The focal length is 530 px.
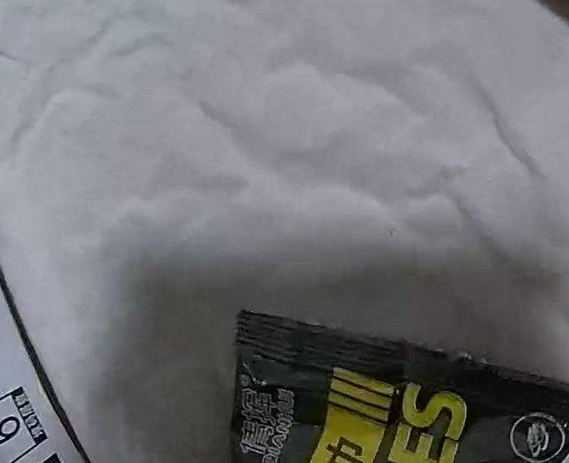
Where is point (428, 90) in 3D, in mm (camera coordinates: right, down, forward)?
(30, -31, 107)

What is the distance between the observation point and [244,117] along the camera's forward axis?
0.123 m

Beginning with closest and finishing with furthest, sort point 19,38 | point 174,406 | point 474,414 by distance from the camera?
1. point 474,414
2. point 174,406
3. point 19,38

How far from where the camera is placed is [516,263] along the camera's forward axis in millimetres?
100

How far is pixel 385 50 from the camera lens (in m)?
0.110

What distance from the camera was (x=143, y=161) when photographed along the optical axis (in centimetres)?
13.4

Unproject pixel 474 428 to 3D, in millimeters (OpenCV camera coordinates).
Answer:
(37, 39, 94)

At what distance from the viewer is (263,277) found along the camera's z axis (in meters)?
0.120

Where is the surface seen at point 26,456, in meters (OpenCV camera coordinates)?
(-0.069, 0.053, 0.114)

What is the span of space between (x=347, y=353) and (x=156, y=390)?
0.181ft

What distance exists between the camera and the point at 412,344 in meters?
0.101

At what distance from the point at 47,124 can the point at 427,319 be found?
0.406ft

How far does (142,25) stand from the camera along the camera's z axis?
136 mm

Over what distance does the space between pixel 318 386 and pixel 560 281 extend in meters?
0.055

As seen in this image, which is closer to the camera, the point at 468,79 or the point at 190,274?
the point at 468,79

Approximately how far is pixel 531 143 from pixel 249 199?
64 mm

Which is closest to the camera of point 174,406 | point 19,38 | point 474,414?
point 474,414

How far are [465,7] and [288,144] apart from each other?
0.165 feet

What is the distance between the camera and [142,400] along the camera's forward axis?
5.15 inches

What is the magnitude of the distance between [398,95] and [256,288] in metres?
0.053

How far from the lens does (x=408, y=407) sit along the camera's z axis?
0.321 ft

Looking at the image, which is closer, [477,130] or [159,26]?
[477,130]

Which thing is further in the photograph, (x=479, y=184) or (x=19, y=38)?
(x=19, y=38)
